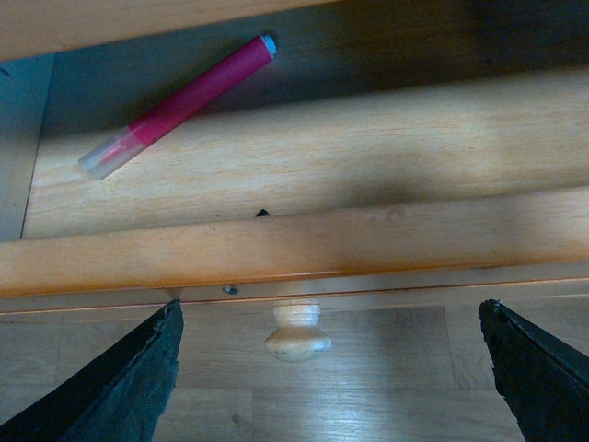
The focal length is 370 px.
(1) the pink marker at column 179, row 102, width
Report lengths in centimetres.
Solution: Just about 1.6 centimetres.
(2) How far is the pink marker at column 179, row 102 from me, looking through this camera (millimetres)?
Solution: About 209 millimetres.
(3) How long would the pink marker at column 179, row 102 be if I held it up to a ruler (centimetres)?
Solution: Approximately 13.4 centimetres.
